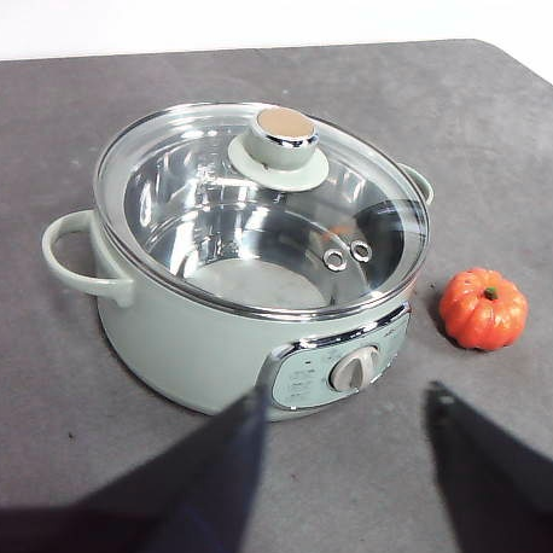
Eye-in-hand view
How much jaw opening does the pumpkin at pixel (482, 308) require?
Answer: 8.0 cm.
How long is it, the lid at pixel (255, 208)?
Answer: 23.6 cm.
